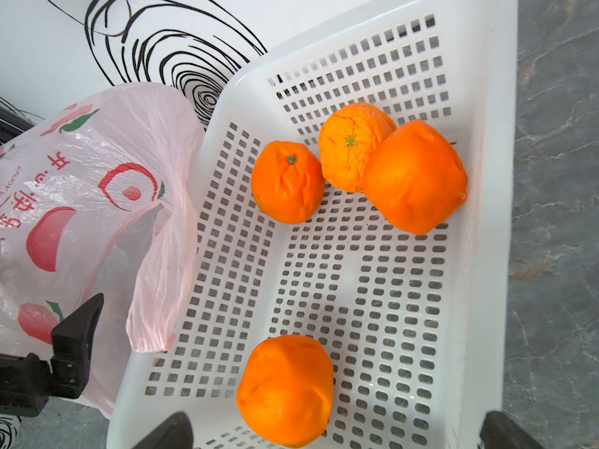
1. Where would you grab the pink plastic bag at <67, 190>, its right or left side, to pull it in toward the middle of the image?
[a] left [b] right
b
2. With pixel x increasing to the right, is the image centre's x minus the white perforated plastic basket at <399, 298>'s x-coordinate positive or negative?
[a] negative [b] positive
a
